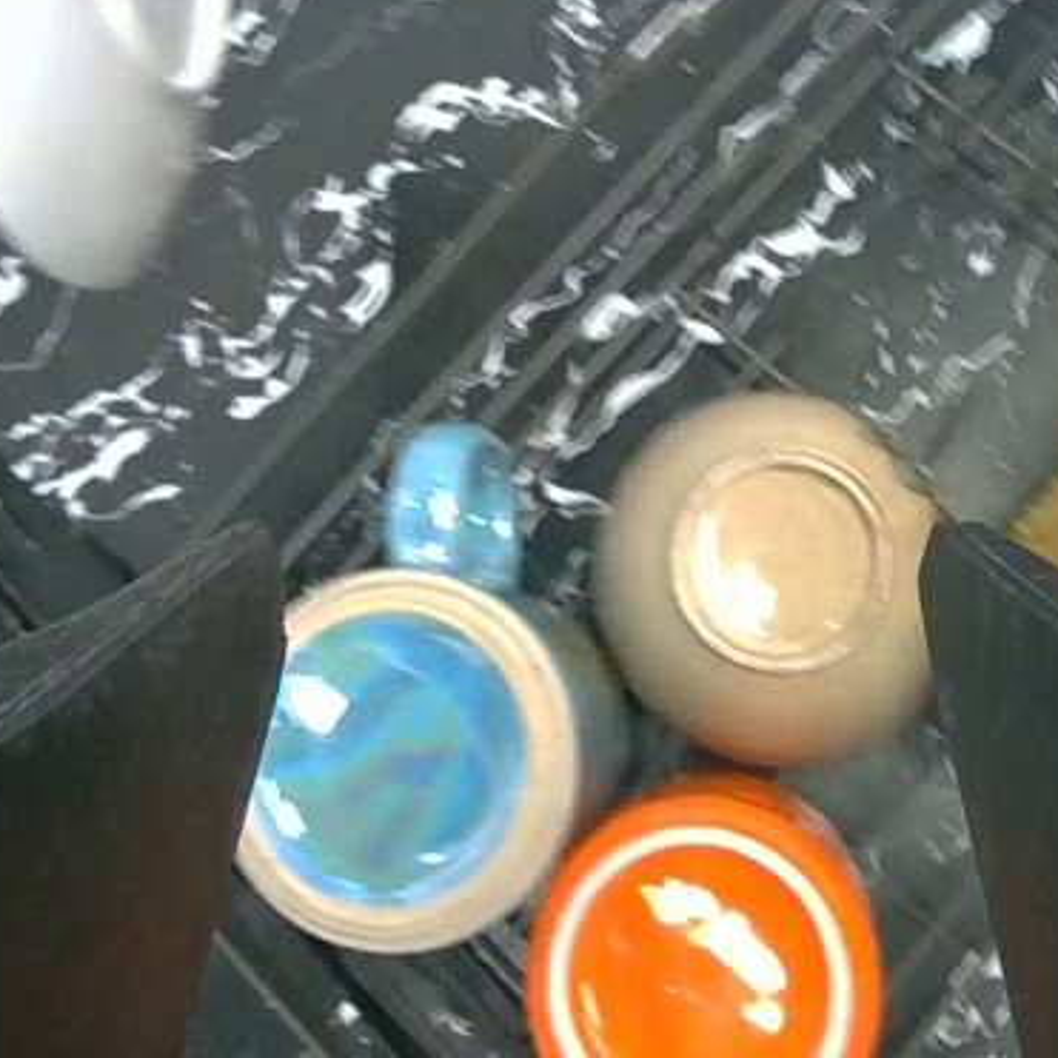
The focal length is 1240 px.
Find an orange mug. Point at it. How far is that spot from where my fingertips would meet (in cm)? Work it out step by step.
Where the fingertips would meet: at (605, 545), depth ≈ 14.9 cm
Orange mug: at (708, 945), depth ≈ 28.1 cm
Ahead = object depth - fingertip depth = 28.1 - 14.9 = 13.2 cm
Right of the fingertips ≈ 2.2 cm
Down from the fingertips ≈ 10.8 cm
Total distance = sqrt(ahead^2 + right^2 + down^2) = sqrt(13.2^2 + 2.2^2 + 10.8^2) = 17.2 cm
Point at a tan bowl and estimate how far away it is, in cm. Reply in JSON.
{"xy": [762, 620], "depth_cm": 32.3}
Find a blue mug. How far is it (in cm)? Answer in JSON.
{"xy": [409, 759], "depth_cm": 27.7}
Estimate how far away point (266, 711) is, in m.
0.14
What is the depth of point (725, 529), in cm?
33.0
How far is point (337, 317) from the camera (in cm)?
45.3
